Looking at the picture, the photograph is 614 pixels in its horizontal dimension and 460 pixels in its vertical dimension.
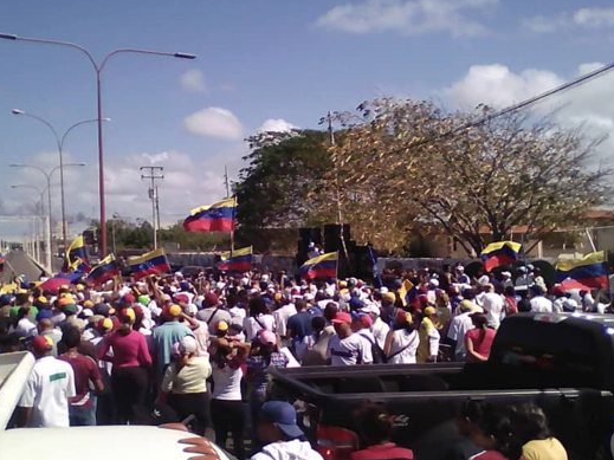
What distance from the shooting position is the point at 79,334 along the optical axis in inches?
316

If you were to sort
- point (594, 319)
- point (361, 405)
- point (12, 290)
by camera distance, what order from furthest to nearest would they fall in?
point (12, 290) → point (594, 319) → point (361, 405)

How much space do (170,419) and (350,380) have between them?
243 centimetres

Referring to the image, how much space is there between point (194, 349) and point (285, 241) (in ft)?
157

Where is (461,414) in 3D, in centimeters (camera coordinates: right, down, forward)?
(110, 131, 570)

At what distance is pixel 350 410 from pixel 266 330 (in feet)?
16.1

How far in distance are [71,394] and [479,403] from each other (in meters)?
3.73

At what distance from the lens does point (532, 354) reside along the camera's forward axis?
291 inches

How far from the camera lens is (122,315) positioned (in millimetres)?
9697

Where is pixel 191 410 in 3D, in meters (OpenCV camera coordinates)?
(-1.19, 1.86, 8.22)

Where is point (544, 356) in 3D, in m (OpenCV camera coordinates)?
(2.14, 1.14, 7.23)

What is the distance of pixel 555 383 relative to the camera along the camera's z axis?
7062mm

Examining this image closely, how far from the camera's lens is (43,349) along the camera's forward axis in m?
7.13

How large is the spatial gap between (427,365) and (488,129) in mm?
25145

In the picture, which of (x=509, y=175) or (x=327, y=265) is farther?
(x=509, y=175)

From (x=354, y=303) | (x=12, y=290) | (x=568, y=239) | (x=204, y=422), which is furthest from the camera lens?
(x=568, y=239)

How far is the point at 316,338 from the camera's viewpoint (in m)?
10.1

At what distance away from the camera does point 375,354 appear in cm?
973

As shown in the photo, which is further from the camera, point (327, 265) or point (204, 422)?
point (327, 265)

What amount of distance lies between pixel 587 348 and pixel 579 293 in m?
10.0

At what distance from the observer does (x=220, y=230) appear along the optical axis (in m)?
22.0

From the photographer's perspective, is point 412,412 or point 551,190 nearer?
point 412,412

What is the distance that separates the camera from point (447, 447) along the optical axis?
5.67 metres
